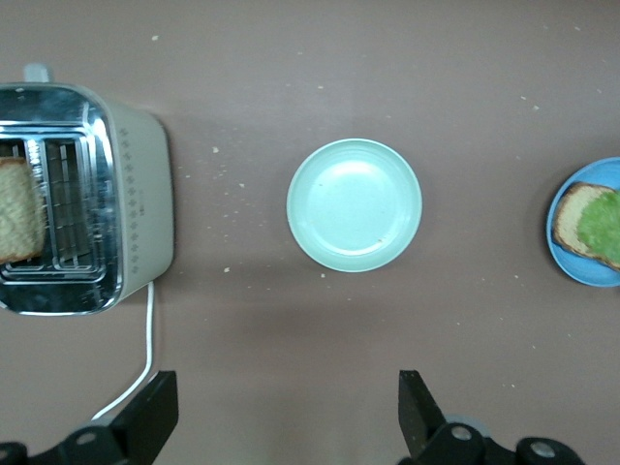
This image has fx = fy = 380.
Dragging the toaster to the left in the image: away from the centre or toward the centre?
away from the centre

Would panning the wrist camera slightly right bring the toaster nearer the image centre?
no

